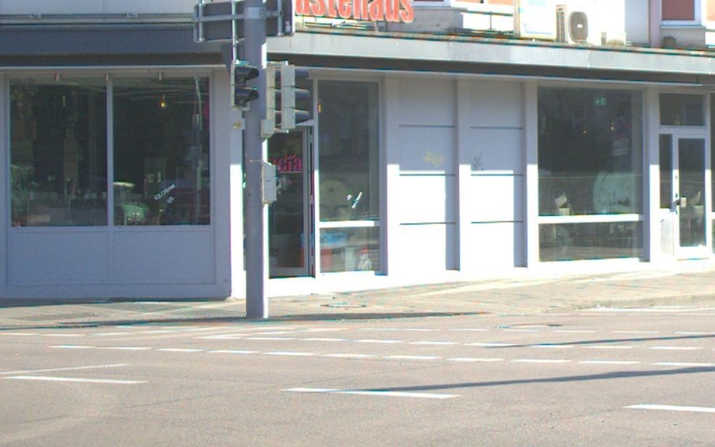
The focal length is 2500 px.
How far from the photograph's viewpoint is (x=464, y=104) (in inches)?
1517

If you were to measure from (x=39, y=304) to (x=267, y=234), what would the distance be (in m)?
3.38

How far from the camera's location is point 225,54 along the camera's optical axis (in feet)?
112

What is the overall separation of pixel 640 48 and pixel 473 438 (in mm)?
26965

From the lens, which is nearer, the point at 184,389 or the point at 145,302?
the point at 184,389

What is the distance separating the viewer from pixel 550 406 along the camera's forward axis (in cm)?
1716

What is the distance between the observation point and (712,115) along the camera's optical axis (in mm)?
48028

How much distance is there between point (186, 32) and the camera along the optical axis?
34.0 meters

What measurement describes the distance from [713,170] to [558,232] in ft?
28.5

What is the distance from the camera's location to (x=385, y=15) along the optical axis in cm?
3556

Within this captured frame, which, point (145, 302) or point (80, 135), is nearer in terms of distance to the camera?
point (145, 302)

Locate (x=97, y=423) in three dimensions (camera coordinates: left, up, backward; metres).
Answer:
(1.69, -1.29, -16.33)

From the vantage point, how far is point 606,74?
3970 cm

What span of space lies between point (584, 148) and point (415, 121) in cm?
1288

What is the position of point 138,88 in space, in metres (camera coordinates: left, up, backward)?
(3.08, 1.89, -35.27)

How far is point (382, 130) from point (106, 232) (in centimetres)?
1144

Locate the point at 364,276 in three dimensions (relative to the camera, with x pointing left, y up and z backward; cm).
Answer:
(-11, -77, -3684)

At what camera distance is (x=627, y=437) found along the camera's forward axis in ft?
49.0

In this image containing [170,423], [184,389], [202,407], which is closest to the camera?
[170,423]

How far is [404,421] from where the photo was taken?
52.9 ft

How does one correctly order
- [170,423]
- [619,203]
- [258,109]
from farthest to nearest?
[619,203] → [258,109] → [170,423]

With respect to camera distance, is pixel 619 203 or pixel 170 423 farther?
pixel 619 203

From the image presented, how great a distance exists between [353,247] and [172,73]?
4277 millimetres
